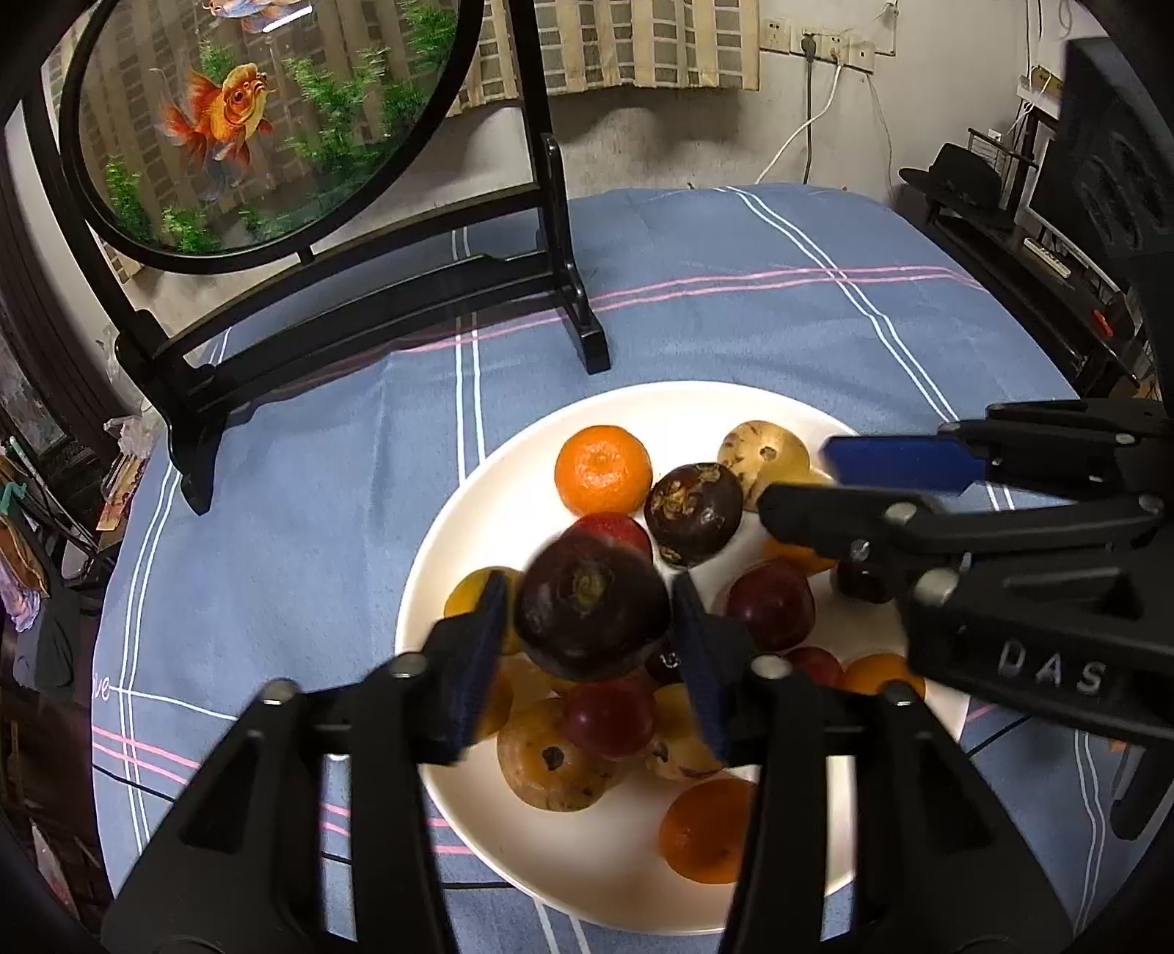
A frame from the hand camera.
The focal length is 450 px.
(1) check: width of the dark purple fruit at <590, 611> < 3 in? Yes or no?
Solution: yes
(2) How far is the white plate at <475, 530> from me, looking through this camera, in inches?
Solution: approximately 8.1 in
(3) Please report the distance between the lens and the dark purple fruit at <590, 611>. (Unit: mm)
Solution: approximately 103 mm
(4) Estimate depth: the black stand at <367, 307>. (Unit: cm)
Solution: approximately 28.6 cm
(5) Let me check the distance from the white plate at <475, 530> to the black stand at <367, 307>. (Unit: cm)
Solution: approximately 19.8 cm
